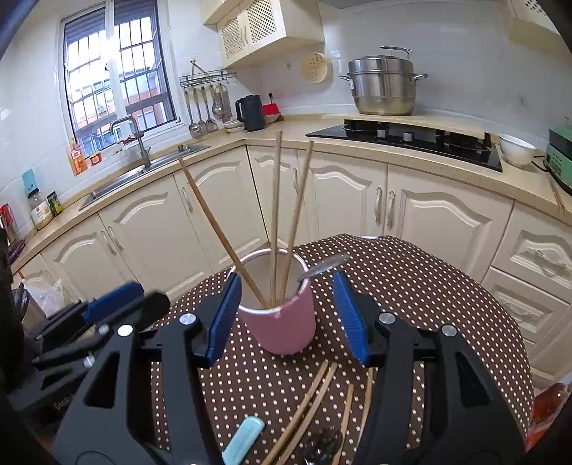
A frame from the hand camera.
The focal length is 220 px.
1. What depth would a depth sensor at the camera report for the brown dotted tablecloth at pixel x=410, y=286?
Somewhere near 28.1 cm.
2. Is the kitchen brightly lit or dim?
The kitchen is brightly lit.
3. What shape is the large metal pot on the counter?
The pot is a wide cylinder with a lid on top.
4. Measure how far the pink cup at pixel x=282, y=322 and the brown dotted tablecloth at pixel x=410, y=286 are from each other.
approx 21.2 cm
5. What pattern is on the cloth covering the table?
Small white dots on dark brown
